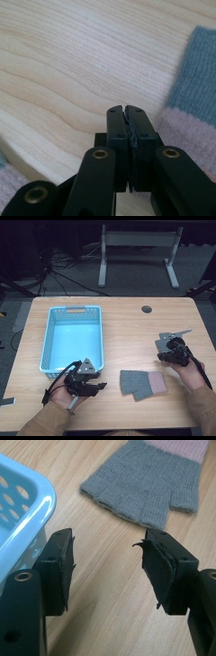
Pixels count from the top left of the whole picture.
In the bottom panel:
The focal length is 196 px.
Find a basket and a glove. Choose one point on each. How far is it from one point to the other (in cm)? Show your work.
Basket: at (35, 489), depth ≈ 9.6 cm
Glove: at (149, 486), depth ≈ 21.0 cm
Offset across the image ≈ 9.6 cm
Depth offset = 21.0 - 9.6 = 11.4 cm
Straight-line distance = √(offset across the image² + depth offset²) = √(9.6² + 11.4²) = 14.9 cm
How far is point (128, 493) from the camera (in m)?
0.20
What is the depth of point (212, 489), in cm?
22.0
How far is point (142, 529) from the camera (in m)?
0.19
